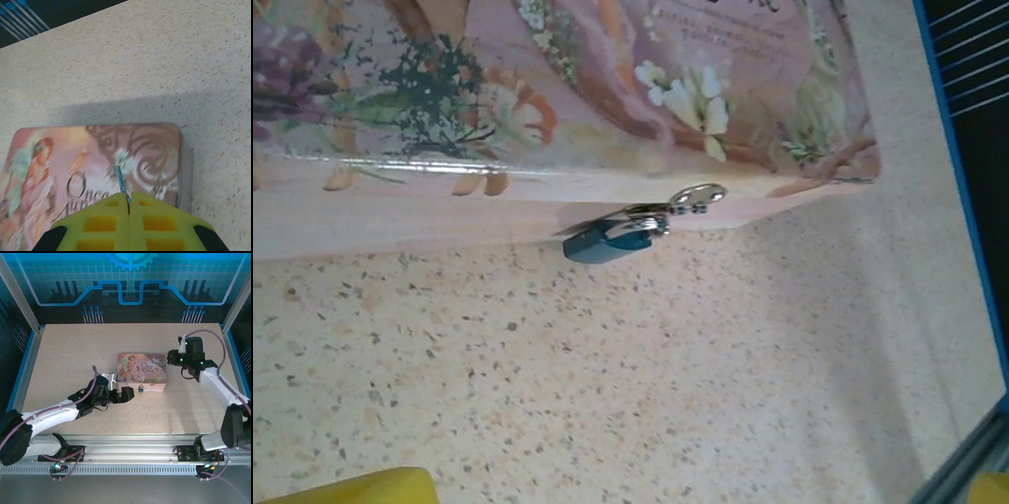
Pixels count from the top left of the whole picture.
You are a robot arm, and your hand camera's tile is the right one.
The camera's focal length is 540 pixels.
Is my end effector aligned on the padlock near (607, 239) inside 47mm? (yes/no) Yes
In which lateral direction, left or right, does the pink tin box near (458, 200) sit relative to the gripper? Left
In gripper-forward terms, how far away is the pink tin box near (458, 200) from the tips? Around 5.3cm
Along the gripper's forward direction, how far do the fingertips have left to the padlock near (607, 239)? Around 11.1cm
